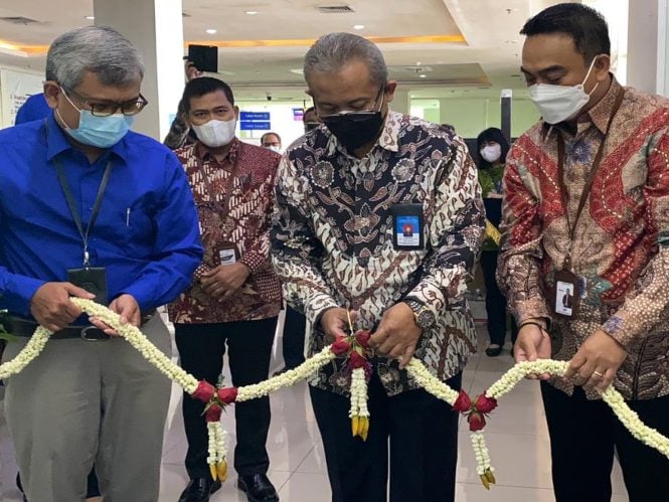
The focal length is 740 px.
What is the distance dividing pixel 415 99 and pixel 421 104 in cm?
108

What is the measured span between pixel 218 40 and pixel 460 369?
1273 centimetres

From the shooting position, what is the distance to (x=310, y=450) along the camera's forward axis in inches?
148

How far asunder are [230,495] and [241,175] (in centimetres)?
140

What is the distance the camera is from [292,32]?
12.7 m

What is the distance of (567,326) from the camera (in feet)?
5.91

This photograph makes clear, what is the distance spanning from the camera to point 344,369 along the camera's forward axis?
1840 millimetres

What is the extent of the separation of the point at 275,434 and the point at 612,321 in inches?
108

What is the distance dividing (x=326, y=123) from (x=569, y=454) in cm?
105

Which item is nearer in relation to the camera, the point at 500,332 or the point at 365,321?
the point at 365,321

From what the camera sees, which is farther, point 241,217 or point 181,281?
point 241,217

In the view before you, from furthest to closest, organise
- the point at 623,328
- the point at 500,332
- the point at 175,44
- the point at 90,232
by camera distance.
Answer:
1. the point at 175,44
2. the point at 500,332
3. the point at 90,232
4. the point at 623,328

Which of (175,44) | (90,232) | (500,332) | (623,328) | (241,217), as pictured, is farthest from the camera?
(175,44)

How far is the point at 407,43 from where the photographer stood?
1377 centimetres

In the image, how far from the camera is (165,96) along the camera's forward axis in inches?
260

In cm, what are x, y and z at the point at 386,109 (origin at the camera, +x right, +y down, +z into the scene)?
(13, -35, 180)

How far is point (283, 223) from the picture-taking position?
6.31 feet

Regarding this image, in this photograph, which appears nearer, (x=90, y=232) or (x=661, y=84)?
(x=90, y=232)

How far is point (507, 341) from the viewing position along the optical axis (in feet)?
20.5

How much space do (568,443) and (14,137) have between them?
5.28 ft

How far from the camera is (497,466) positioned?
3.52m

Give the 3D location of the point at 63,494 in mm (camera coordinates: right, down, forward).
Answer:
(-688, 619, 1891)

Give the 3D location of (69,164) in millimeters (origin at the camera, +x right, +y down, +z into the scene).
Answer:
(-668, -219, 1877)
